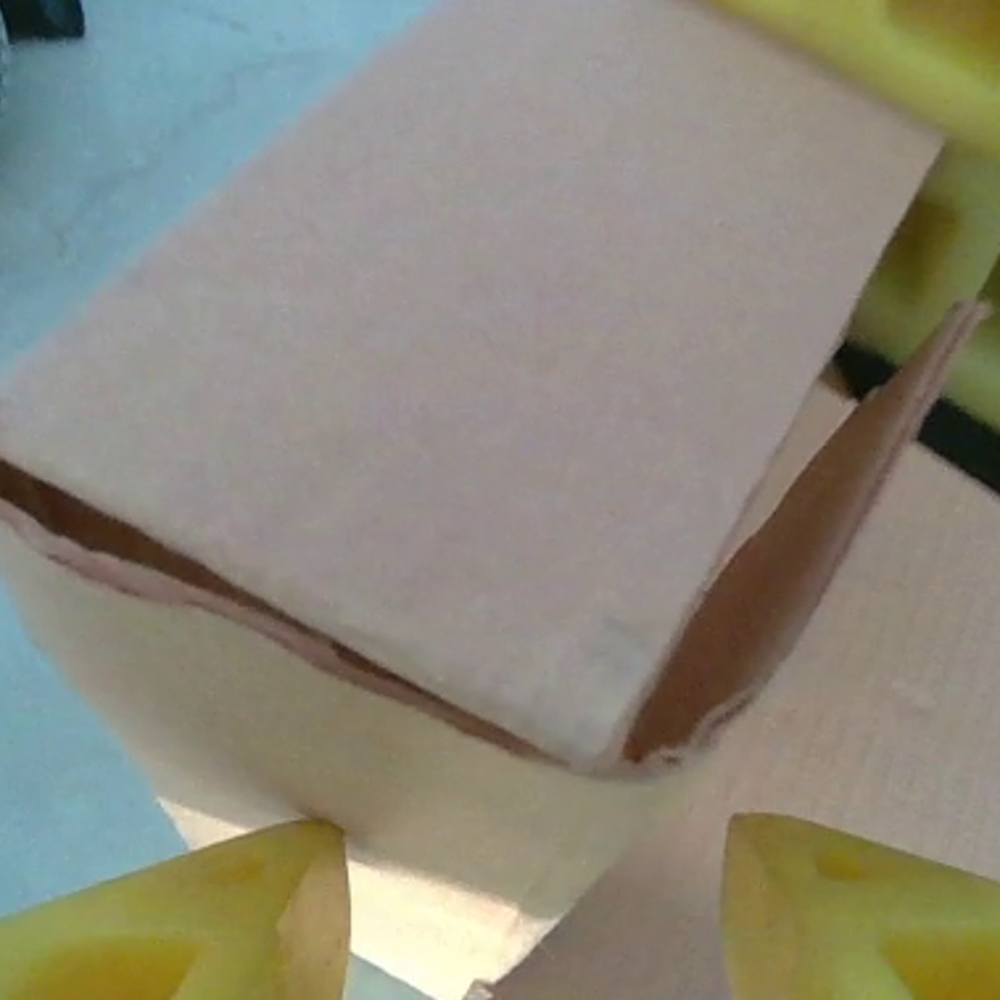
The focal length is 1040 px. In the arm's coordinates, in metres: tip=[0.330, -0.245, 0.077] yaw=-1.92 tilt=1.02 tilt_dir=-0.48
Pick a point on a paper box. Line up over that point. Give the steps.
Paper box: at (468, 375)
Where the gripper would land: (537, 875)
Gap right in the image ~ -0.014 m
Gap up in the image ~ 0.017 m
Image right, in the arm's axes = (cos(yaw), sin(yaw)) = (cos(-1.92), sin(-1.92)) = (-0.342, -0.940)
Image up, in the arm's axes = (-sin(yaw), cos(yaw)) = (0.940, -0.342)
Move = gap right * image right + gap up * image up = -0.014 * (-0.342, -0.940) + 0.017 * (0.940, -0.342) = (0.021, 0.007) m
Target = tip + move = (0.330, -0.245) + (0.021, 0.007) = (0.351, -0.238) m
Length of the move = sqrt(0.021**2 + 0.007**2) = 0.022 m
Already lined up (within 0.02 m)? 0.022 >= 0.02, so no
